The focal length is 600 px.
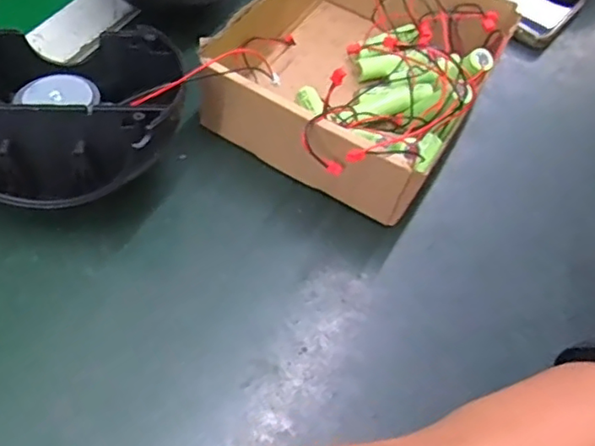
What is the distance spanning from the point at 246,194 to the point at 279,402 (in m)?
0.12

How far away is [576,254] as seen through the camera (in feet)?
1.17

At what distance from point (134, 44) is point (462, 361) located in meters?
0.23

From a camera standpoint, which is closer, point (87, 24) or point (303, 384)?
point (303, 384)

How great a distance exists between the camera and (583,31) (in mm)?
474

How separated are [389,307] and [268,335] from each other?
66 millimetres

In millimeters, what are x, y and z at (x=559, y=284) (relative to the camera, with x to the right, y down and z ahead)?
(139, 33, 344)

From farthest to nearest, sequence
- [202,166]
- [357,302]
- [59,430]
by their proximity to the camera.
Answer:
[202,166], [357,302], [59,430]

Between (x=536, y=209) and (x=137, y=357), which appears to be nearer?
(x=137, y=357)

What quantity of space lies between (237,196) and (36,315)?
0.12 m

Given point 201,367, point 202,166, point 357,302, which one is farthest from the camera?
point 202,166

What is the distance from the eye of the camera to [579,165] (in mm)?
391

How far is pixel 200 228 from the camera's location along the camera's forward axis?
32.5 cm

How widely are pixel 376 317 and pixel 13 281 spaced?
184 mm

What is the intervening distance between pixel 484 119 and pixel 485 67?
0.05m

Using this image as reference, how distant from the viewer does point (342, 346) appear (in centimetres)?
30.2

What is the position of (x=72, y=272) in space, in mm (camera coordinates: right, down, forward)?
(-115, 26, 298)

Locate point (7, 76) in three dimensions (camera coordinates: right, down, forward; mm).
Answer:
(-158, -80, 310)

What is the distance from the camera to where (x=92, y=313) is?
289 millimetres

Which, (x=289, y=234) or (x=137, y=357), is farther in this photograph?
(x=289, y=234)

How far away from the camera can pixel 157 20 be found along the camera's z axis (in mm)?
400

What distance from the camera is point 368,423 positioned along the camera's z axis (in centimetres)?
28.2

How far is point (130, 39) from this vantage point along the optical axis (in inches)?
12.33
